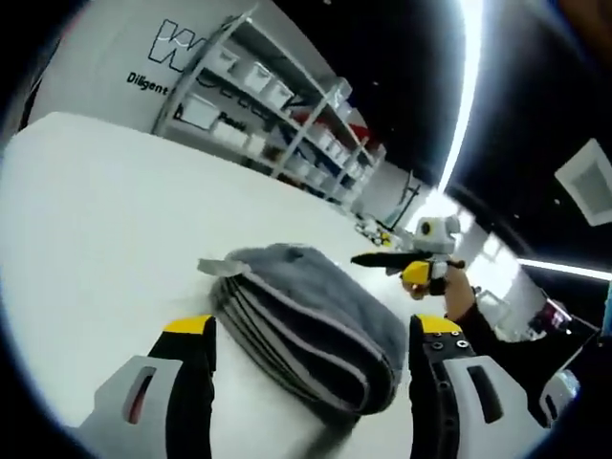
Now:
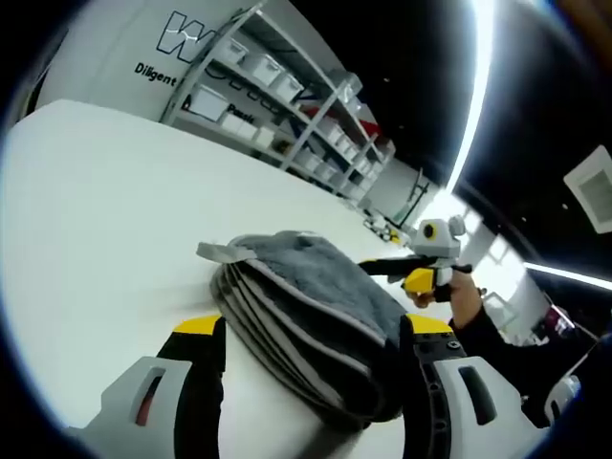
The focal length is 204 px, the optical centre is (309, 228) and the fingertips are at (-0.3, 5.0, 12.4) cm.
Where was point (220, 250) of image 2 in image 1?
[219, 265]
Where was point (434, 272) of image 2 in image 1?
[430, 265]
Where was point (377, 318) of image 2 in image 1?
[362, 322]
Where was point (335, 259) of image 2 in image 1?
[323, 269]
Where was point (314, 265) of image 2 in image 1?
[304, 275]
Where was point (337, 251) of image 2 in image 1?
[325, 260]
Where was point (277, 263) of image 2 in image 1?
[270, 275]
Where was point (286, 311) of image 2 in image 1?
[279, 318]
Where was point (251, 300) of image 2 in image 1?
[248, 309]
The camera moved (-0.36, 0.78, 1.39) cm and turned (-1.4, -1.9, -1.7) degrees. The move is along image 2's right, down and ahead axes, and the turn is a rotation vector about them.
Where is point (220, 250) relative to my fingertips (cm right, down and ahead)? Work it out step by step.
In image 1: (219, 265)
Lens distortion: small
Without the rotation = (219, 265) rotated by (1.4, 1.9, 1.7) degrees = (226, 257)
Disparity in y = 257 − 250 = 7 px, too small to triangulate
Estimated depth ≈ 13.0 cm
Right of the camera ≈ -6.1 cm
Down from the camera ≈ 1.5 cm
From the fingertips = (right, down, depth) − fingertips = (-6.1, 1.5, 13.0) − (-0.3, 5.0, 12.4) = (-5.8, -3.5, 0.6) cm
If I closed now, would that point be between the fingertips? no
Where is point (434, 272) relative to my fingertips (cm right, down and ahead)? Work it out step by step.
In image 1: (430, 265)
Lens distortion: too large to triangulate
Estimated depth ≈ 23.8 cm
Right of the camera ≈ 17.3 cm
Down from the camera ≈ 6.1 cm
From the fingertips = (right, down, depth) − fingertips = (17.3, 6.1, 23.8) − (-0.3, 5.0, 12.4) = (17.6, 1.1, 11.4) cm
If I closed now, would that point be between the fingertips? no
